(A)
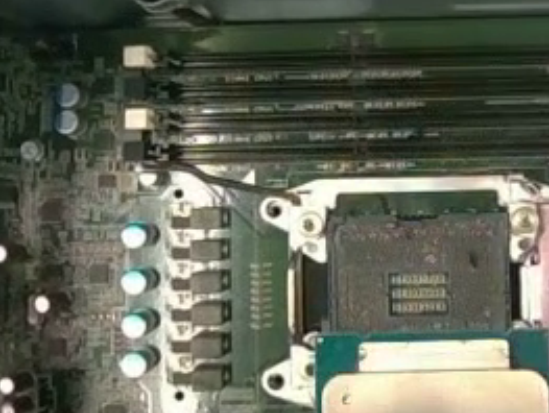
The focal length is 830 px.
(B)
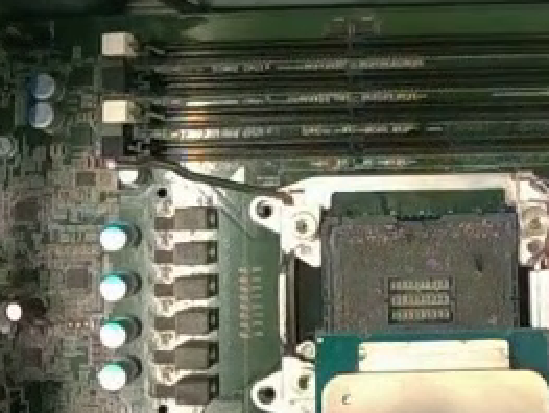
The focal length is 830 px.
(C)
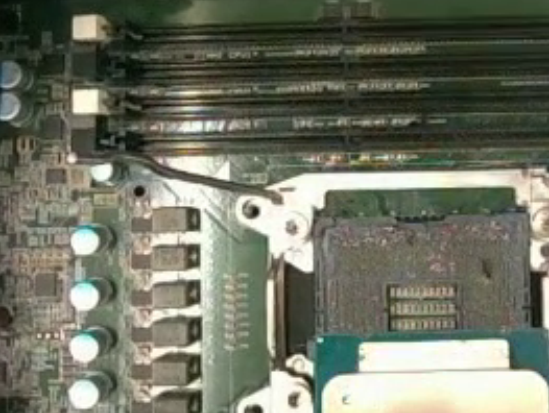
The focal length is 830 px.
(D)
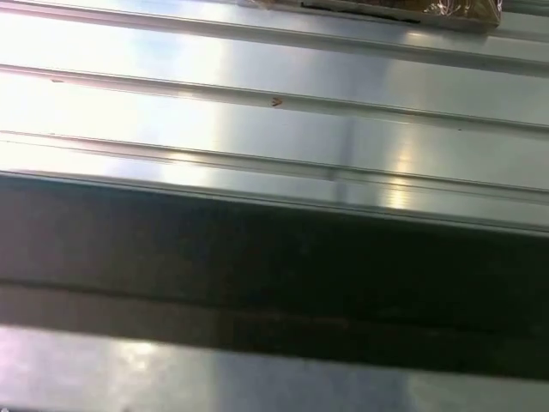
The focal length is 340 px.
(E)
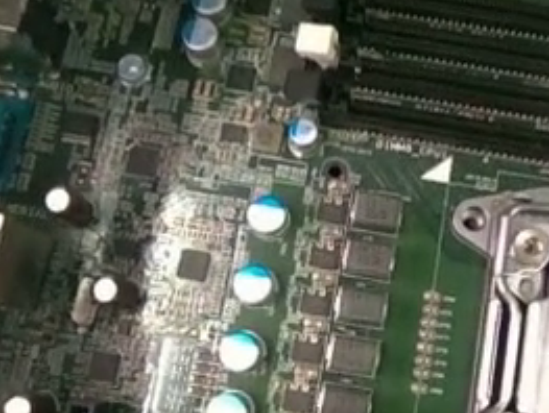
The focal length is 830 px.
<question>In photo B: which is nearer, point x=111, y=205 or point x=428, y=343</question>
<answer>Point x=428, y=343</answer>
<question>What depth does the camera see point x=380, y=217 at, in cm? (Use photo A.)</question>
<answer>About 26.9 cm</answer>
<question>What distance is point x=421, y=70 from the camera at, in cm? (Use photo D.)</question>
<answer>About 20.8 cm</answer>
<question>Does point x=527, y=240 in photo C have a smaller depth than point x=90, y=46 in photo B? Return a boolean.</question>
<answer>True</answer>
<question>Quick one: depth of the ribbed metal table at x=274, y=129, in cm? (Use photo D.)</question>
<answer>About 20.0 cm</answer>
